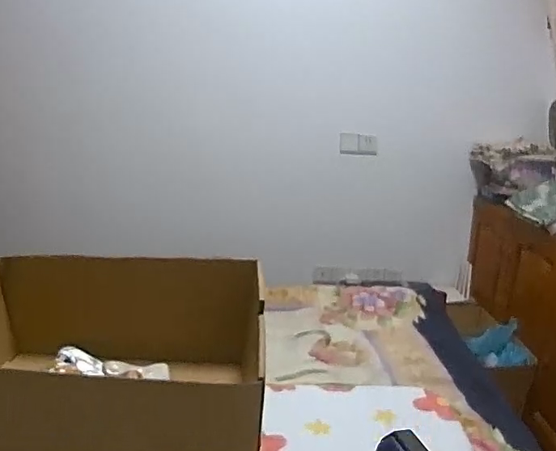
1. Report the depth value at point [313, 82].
Depth: 210.7cm.
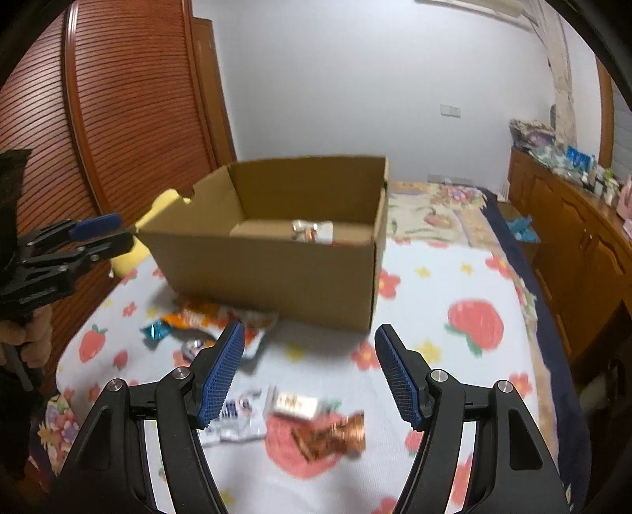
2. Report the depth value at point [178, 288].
Depth: 33.3cm.
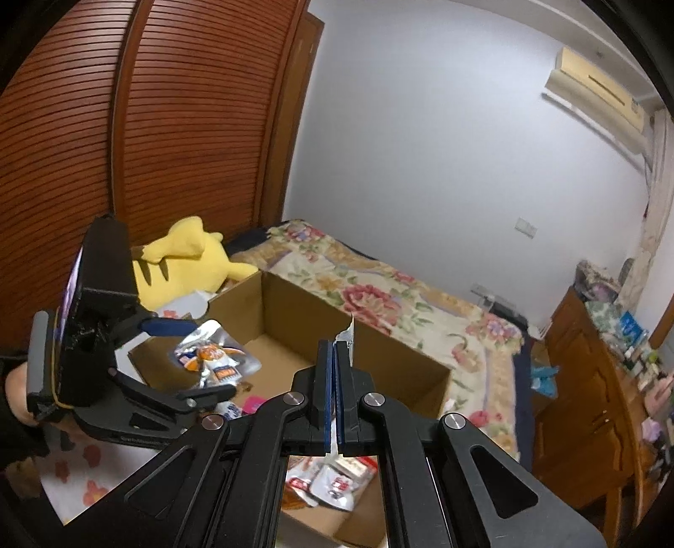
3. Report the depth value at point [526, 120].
Depth: 111.2cm.
